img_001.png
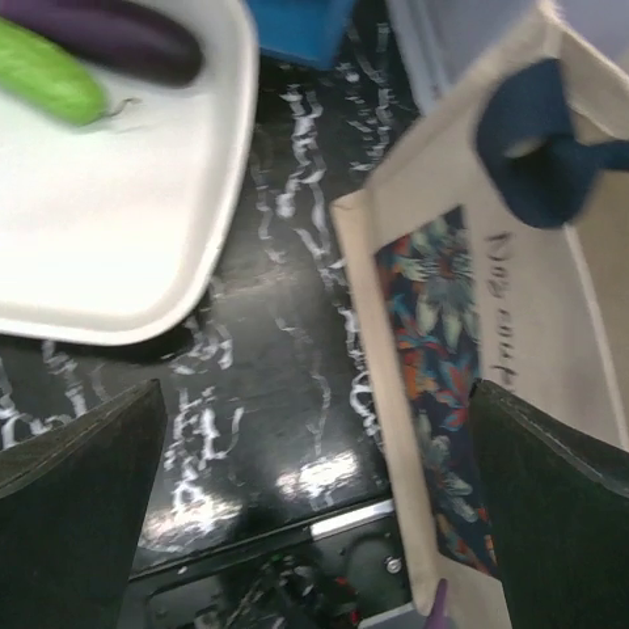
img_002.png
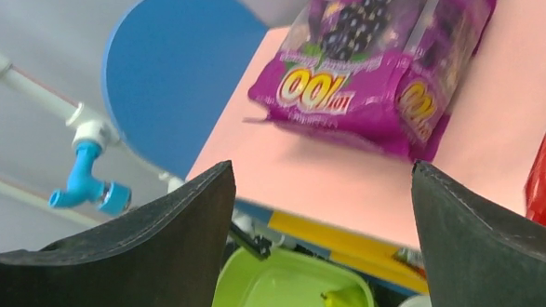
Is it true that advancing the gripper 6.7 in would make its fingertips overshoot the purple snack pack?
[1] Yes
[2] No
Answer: [1] Yes
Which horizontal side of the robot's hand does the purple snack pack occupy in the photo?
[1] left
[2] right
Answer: [2] right
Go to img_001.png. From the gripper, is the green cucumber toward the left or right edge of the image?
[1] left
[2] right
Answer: [1] left
